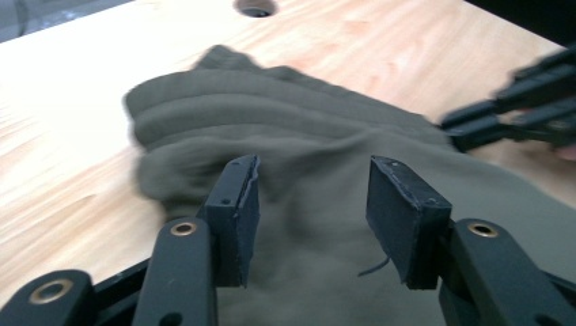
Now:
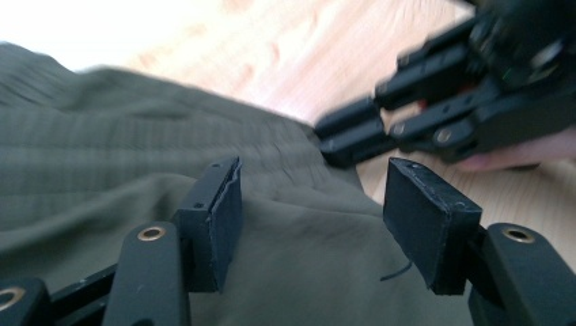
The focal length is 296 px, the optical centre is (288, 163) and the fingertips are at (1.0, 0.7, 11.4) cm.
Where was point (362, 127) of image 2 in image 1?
[481, 120]
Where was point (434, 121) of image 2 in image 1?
[548, 118]
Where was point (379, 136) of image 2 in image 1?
[497, 129]
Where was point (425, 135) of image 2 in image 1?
[540, 125]
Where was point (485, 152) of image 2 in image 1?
out of view
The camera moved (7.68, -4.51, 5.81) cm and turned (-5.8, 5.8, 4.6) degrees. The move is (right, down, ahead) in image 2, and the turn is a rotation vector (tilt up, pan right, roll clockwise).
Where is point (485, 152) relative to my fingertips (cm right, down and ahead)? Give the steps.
Same point in image 1: out of view, so can't triangulate
Depth by eye ~ 13.7 cm
Right of the camera = (x - centre x) * depth / focal length = (485 - 288) * 13.7 / 296 = 9.1 cm
Down from the camera = (y - centre y) * depth / focal length = (152 - 163) * 13.7 / 296 = -0.5 cm
Offset = (right, down, depth) - fingertips = (9.1, -0.5, 13.7) - (1.0, 0.7, 11.4) = (8.1, -1.2, 2.3) cm
Between the fingers? no
